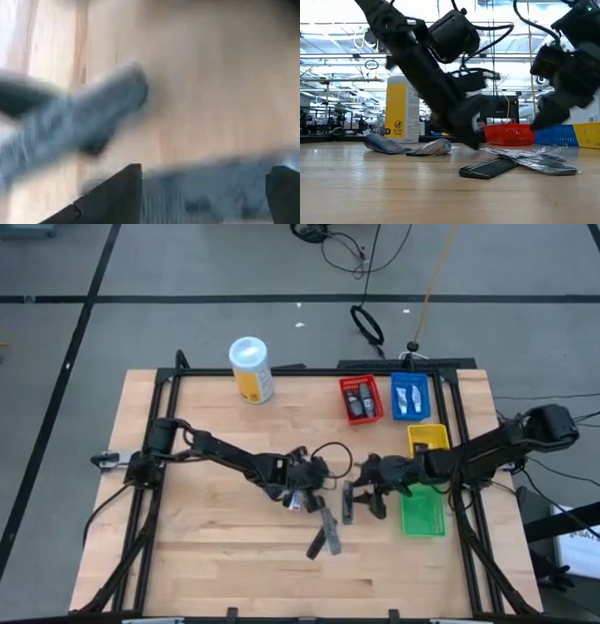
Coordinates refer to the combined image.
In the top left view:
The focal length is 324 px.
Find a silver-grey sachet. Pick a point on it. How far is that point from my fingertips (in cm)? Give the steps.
Where the fingertips would meet: pixel (203, 177), depth ≈ 10.9 cm
Silver-grey sachet: pixel (220, 189), depth ≈ 15.3 cm
Forward = object depth - fingertip depth = 15.3 - 10.9 = 4.4 cm
Right of the fingertips ≈ 1.2 cm
Down from the fingertips ≈ 1.3 cm
Straight-line distance = √(forward² + right² + down²) = √(4.4² + 1.2² + 1.3²) = 4.7 cm
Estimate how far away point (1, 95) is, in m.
0.239
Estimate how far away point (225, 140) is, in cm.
16.3
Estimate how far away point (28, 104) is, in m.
0.223
